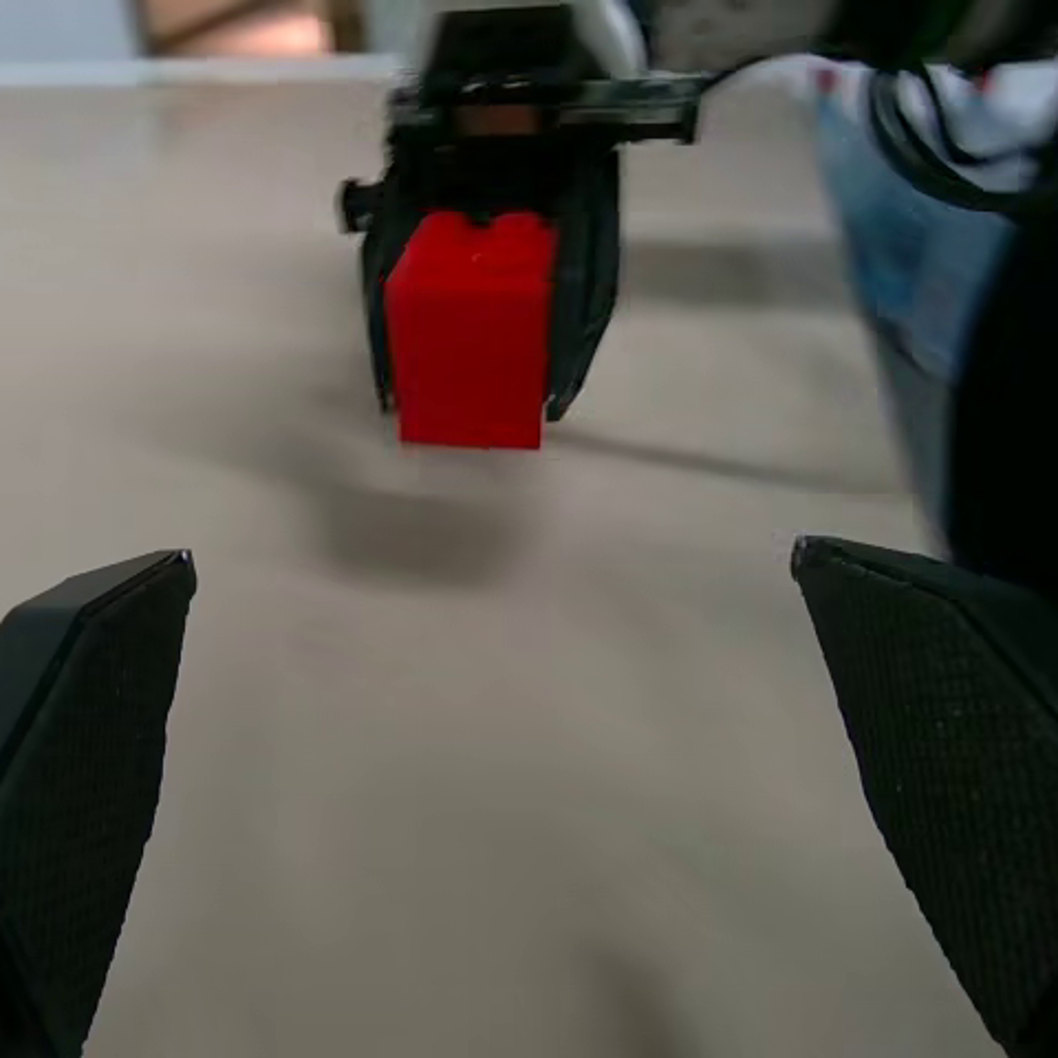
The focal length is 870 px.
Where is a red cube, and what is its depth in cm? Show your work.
Pixel: (468, 329)
Edge pixels: (459, 447), (474, 223)
Apparent size = √((474 − 459)² + (447 − 223)²) = 225 px
Physical size ≈ 5.1 cm
Distance = focal length × physical size / apparent size = 870 × 5.1 / 225 = 19.7 cm
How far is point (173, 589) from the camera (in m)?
0.096
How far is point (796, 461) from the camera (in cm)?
24.3
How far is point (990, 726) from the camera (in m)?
0.068
